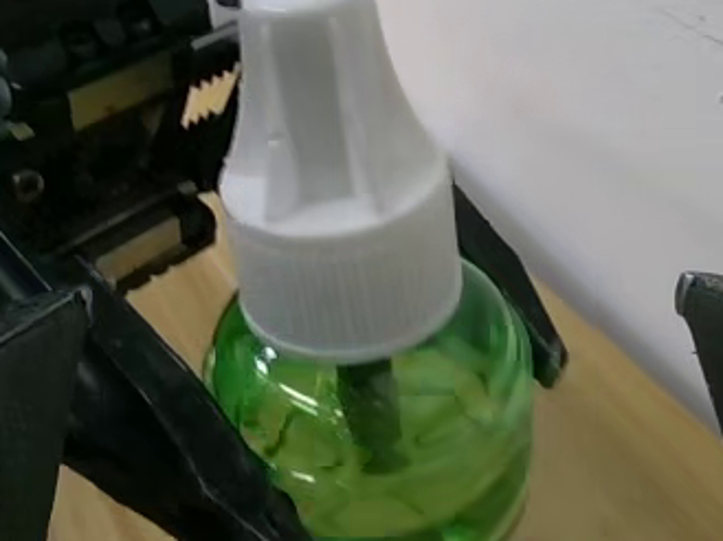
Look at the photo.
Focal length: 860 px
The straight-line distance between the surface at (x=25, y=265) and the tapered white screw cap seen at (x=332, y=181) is 5.6 centimetres.
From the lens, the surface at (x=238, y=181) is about 10.5 centimetres away.
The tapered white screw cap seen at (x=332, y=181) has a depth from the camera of 10.1 centimetres.
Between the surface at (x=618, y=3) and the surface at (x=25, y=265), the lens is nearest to the surface at (x=25, y=265).
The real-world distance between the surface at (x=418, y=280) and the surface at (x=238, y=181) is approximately 2.6 centimetres.
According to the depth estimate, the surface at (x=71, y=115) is 13.6 centimetres from the camera.
